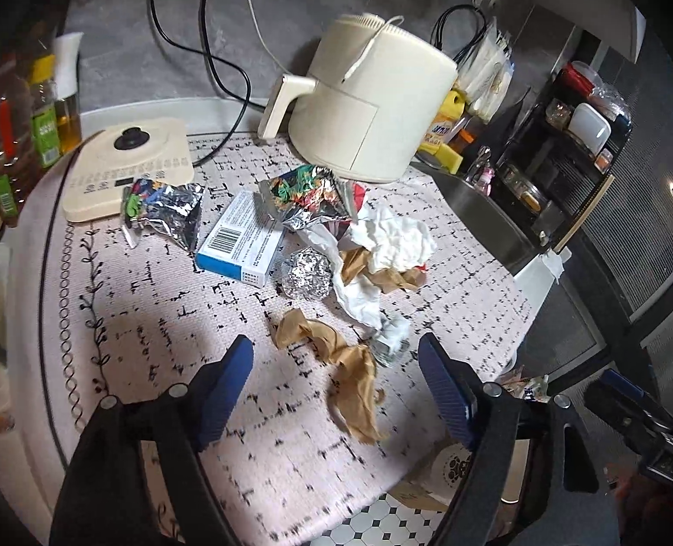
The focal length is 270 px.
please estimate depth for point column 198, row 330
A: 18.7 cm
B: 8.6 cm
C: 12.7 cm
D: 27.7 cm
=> A
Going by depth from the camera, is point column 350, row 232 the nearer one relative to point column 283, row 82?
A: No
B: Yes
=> B
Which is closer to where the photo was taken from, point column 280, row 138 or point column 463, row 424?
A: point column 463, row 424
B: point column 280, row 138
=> A
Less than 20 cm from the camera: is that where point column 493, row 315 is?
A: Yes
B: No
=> B
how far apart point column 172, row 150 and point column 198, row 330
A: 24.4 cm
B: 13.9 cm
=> A
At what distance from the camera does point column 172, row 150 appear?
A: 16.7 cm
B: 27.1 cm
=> B
